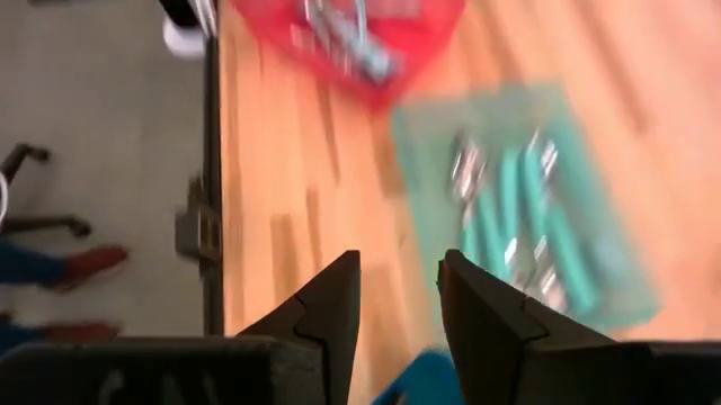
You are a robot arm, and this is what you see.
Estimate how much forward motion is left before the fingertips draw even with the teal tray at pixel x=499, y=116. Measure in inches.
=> 14.3
